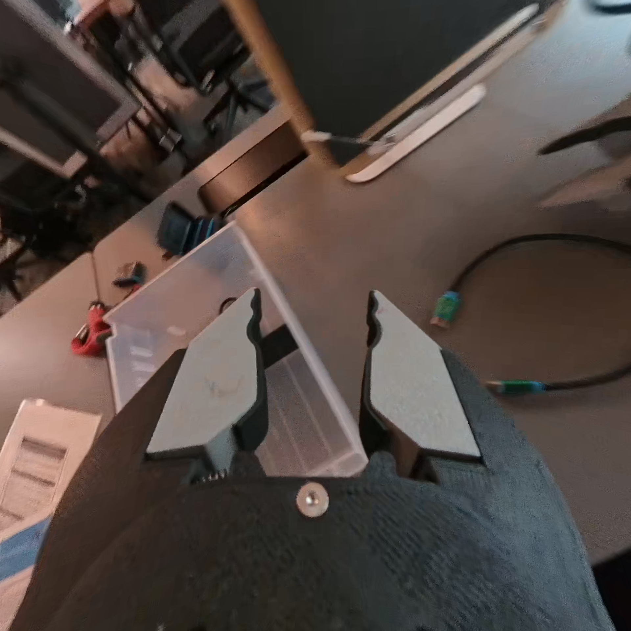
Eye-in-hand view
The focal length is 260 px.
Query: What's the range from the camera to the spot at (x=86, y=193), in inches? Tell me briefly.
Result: 74.3 in or so.
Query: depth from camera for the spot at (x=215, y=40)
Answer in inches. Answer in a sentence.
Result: It's 52.2 in away.
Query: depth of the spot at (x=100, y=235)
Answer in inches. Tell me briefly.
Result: Somewhere near 74.2 in.
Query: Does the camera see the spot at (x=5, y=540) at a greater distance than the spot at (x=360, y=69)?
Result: Yes.
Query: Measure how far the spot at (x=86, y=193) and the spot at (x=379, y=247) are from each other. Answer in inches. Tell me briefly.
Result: About 95.6 in apart.
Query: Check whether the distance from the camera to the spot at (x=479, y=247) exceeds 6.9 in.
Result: Yes.
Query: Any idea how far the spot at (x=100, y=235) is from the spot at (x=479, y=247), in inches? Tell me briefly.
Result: Just about 93.8 in.
